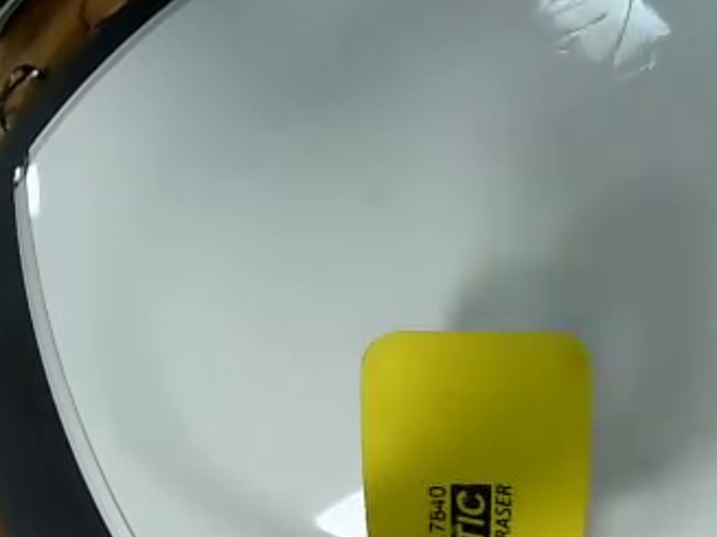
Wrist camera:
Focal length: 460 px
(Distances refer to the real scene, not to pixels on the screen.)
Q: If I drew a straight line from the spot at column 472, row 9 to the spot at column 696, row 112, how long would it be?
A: approximately 4.2 in
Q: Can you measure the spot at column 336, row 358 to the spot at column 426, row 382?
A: approximately 3.3 in
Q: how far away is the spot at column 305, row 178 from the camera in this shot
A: approximately 7.4 in
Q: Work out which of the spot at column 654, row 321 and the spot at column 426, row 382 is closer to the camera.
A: the spot at column 426, row 382
